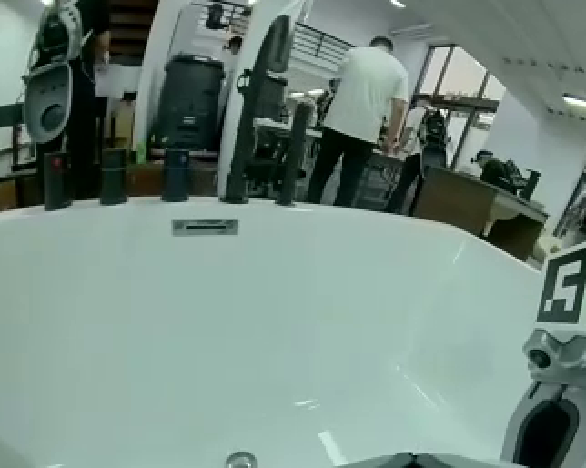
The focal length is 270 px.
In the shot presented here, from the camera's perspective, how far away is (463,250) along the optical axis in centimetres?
70.8

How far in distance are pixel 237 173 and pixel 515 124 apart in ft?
20.795

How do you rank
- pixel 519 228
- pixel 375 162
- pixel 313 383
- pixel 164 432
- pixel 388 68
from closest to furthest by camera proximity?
1. pixel 164 432
2. pixel 313 383
3. pixel 519 228
4. pixel 388 68
5. pixel 375 162

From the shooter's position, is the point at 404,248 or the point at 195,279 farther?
the point at 404,248

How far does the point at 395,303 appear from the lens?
68.4 centimetres

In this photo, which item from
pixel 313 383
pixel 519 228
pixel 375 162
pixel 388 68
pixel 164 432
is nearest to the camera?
pixel 164 432

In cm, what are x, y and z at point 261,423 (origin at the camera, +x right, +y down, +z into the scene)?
(-10.4, 41.6, 56.1)

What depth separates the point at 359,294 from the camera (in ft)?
2.090

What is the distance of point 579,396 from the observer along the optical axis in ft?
0.268

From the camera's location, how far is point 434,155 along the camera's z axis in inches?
106.65

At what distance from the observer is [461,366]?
0.588 m

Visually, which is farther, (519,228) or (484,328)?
(519,228)

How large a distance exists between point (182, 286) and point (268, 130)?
239.2 cm

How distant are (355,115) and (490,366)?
1.943 m

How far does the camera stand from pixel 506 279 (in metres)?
0.564

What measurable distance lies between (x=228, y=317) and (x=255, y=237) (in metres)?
0.159

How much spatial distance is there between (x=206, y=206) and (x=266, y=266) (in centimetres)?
15.2

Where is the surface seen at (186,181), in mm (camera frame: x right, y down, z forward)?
(-180, -92, 508)

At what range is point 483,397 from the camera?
1.649 feet

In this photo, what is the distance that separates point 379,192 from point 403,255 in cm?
307.7

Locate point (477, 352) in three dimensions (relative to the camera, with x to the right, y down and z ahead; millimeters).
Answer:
(476, 300, 564)

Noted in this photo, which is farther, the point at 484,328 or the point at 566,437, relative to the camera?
the point at 484,328

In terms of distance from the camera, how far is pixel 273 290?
1.854 ft
